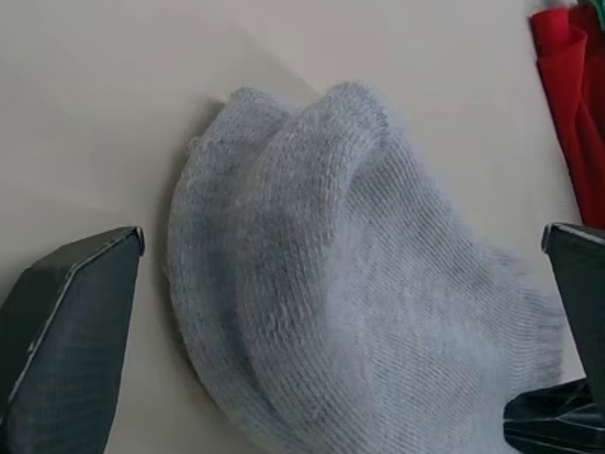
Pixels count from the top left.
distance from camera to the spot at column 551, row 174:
32 centimetres
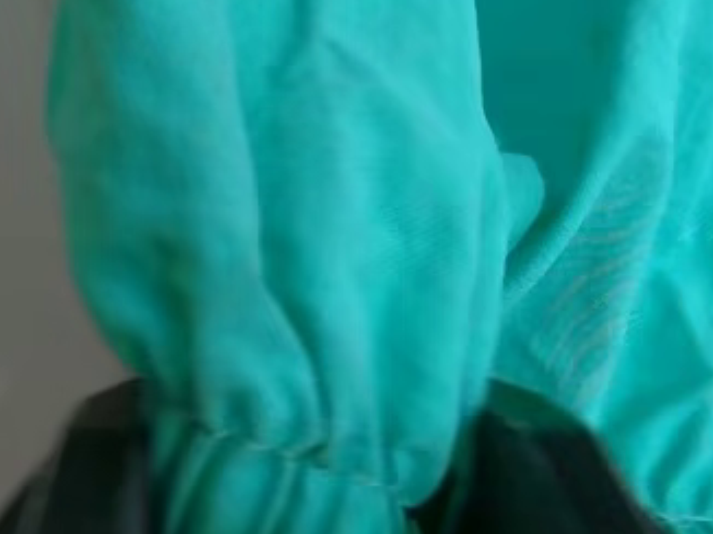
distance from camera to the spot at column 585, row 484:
7 centimetres
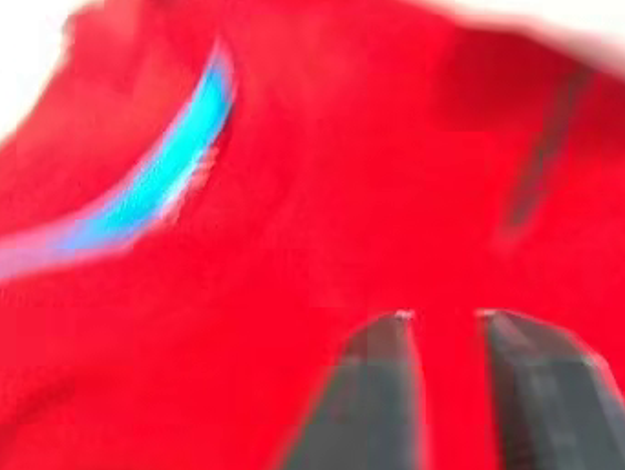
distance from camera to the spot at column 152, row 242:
18 centimetres
